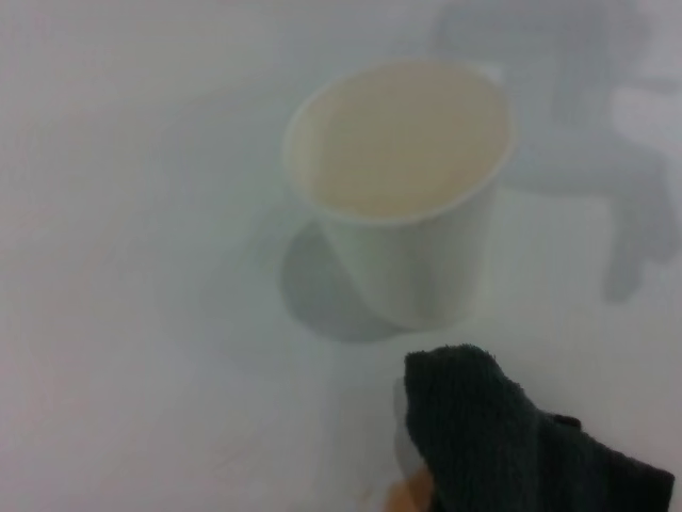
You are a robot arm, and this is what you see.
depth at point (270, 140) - 329 millimeters
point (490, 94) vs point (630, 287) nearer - point (490, 94)
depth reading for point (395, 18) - 367 millimeters
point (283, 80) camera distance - 355 millimeters
